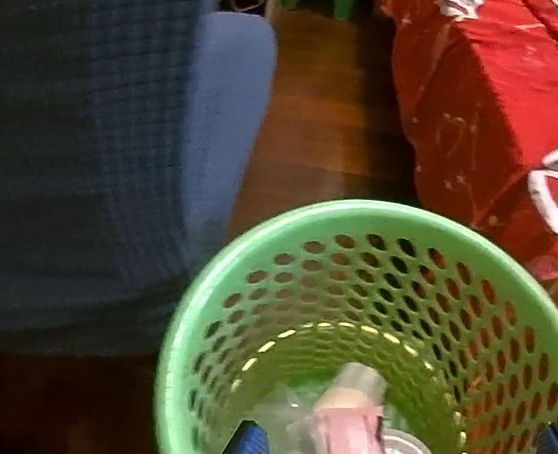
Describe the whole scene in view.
A green plastic basket with rows of oval holes stands on a dark wooden floor, holding a pink item and some clear or whitish items. To the left is something covered in dark blue fabric, and to the right hangs a red patterned cloth with some white on it. The tips of a gripper show at the bottom edge of the photo.
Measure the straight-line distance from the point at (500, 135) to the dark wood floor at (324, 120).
71.7 cm
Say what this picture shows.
It shows a view down into a green perforated plastic basket with a few items inside, set between dark blue fabric and a red patterned cloth.
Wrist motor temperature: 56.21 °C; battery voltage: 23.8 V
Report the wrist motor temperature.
The wrist motor temperature is 56.21 °C.
